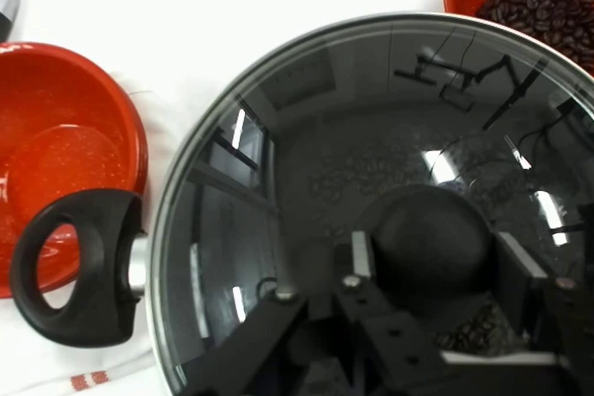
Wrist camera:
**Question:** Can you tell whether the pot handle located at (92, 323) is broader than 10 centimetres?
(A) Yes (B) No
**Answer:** B

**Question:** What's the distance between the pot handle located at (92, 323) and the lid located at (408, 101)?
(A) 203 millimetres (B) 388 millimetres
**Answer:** A

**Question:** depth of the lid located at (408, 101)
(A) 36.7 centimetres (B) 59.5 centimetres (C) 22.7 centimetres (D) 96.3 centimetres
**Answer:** C

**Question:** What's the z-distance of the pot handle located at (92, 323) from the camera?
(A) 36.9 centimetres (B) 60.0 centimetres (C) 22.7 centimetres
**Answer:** C

